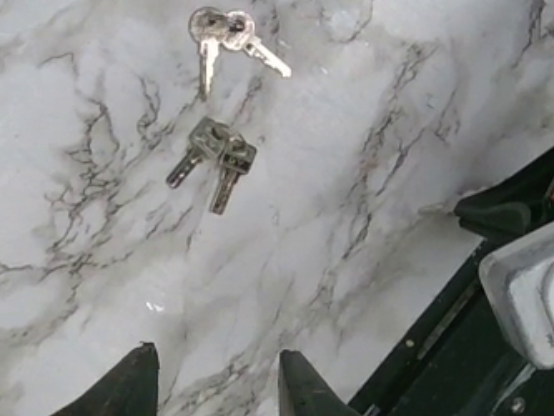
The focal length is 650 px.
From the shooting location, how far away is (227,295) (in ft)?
1.191

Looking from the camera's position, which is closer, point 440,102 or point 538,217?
point 538,217

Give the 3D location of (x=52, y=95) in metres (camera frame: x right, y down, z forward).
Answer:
(-0.110, -0.054, 0.321)

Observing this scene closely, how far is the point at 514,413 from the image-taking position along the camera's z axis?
17.23 inches

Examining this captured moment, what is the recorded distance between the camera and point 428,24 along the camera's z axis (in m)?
0.382

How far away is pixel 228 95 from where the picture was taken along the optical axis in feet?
1.147

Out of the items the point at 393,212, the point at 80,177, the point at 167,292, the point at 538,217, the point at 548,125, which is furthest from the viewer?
the point at 548,125

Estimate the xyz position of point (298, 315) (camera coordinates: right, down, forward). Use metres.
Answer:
(0.012, 0.063, 0.379)

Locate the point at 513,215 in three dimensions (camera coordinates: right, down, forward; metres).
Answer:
(0.114, 0.004, 0.321)

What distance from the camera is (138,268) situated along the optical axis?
0.345 meters

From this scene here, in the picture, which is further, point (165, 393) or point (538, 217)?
point (165, 393)

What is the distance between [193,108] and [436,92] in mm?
143

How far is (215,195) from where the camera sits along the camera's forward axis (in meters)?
0.353

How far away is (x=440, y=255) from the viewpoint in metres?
0.405

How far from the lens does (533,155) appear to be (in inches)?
16.42

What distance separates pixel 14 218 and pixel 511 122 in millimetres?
292

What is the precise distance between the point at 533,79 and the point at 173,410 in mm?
291

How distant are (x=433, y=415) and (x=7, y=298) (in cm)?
27.5

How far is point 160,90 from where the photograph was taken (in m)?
0.338

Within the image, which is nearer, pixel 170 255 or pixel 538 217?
pixel 538 217

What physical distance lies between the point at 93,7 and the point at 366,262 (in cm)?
20.3

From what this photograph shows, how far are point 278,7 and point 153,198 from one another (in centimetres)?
11.9

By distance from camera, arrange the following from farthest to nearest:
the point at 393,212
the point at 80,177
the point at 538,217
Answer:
the point at 393,212 → the point at 80,177 → the point at 538,217
